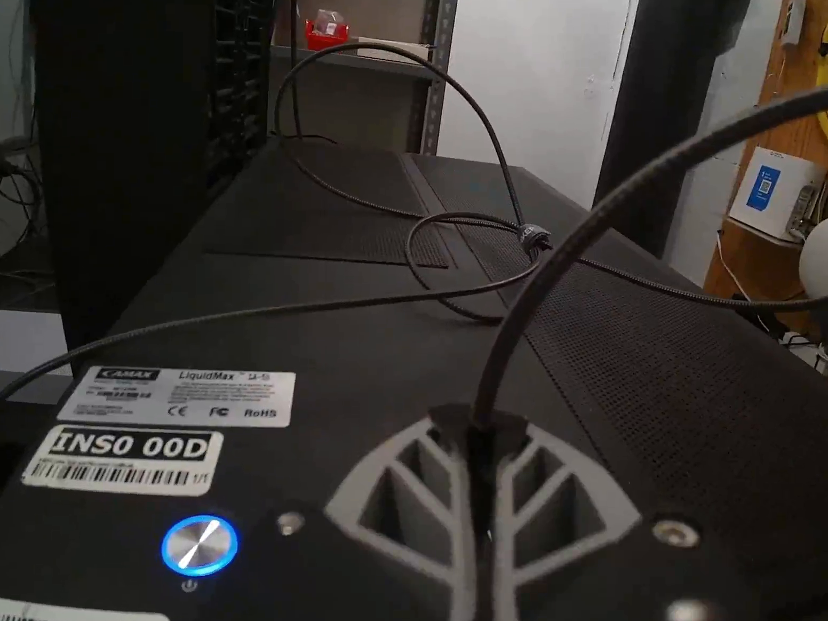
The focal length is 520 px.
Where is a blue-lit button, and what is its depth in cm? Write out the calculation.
Position in the image: (200, 544)
Edges: (162, 558), (236, 533)
Apparent size = √((236 − 162)² + (558 − 533)²) = 78 px
Physical size ≈ 1.8 cm
Distance from the camera = focal length × physical size ÷ apparent size = 520 × 1.8 ÷ 78 = 12.0 cm
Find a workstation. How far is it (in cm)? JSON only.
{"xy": [209, 239], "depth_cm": 28.4}
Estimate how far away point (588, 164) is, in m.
1.852
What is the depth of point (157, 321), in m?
0.197
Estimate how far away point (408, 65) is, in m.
1.296
